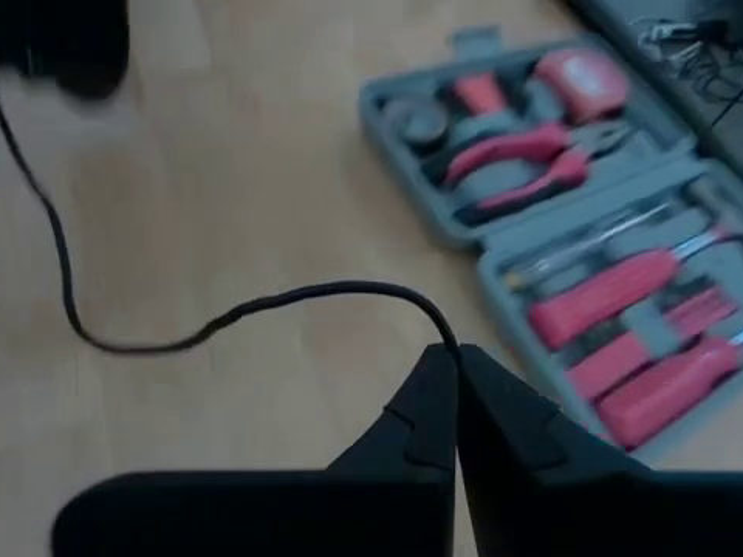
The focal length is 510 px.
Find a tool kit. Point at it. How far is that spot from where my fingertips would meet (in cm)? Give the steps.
Where the fingertips would meet: pixel (454, 367), depth ~ 10.9 cm
Tool kit: pixel (655, 288), depth ~ 27.5 cm
Forward = object depth - fingertip depth = 27.5 - 10.9 = 16.6 cm
Right of the fingertips ~ 12.7 cm
Down from the fingertips ~ -1.5 cm
Total distance = sqrt(forward**2 + right**2 + down**2) = sqrt(16.6**2 + 12.7**2 + (-1.5)**2) = 21.0 cm
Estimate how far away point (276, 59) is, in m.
0.33
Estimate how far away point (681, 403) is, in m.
0.23
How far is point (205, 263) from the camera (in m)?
0.25
